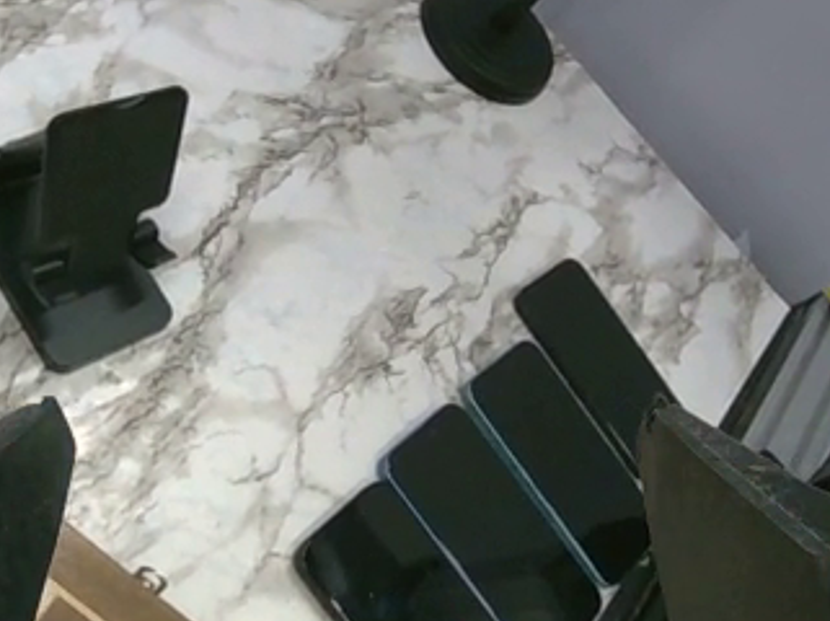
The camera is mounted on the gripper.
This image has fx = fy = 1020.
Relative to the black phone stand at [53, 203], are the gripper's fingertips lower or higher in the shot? lower
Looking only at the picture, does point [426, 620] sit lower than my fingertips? yes
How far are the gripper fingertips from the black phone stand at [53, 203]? 31.1 cm
